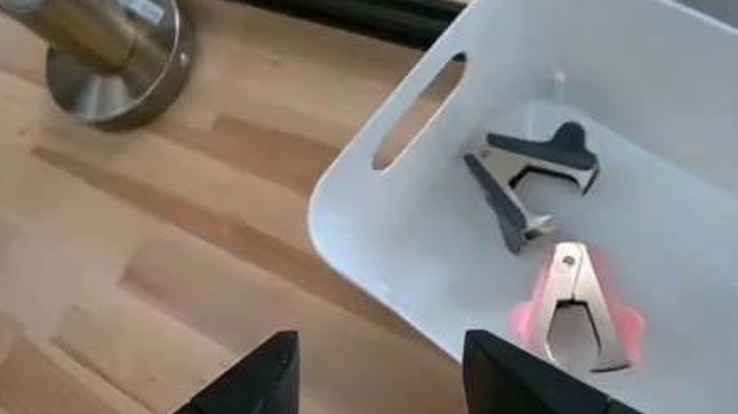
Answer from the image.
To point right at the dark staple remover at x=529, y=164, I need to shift 7.2 centimetres right and 1.1 centimetres up.
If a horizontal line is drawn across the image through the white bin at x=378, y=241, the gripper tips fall below it.
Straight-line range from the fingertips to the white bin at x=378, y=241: 14.2 centimetres.
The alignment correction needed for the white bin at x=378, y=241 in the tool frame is 0.8 centimetres right and 2.5 centimetres down.
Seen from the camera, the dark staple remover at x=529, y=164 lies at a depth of 23.4 centimetres.
